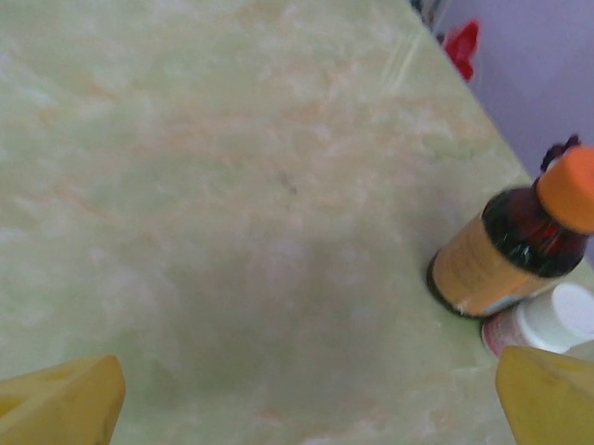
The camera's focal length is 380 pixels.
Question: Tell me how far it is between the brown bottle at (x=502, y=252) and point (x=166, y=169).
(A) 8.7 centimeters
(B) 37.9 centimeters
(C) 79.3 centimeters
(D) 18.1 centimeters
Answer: (D)

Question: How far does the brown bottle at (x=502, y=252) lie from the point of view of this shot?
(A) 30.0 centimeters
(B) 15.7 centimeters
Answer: (B)

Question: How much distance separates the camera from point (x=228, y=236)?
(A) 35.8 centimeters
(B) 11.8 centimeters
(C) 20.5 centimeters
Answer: (C)

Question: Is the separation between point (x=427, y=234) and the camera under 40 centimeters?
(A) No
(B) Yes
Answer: (B)

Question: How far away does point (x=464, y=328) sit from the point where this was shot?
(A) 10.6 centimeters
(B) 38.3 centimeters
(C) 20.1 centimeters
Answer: (C)

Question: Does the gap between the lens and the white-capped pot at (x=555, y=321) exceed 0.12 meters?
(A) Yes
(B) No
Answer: (A)

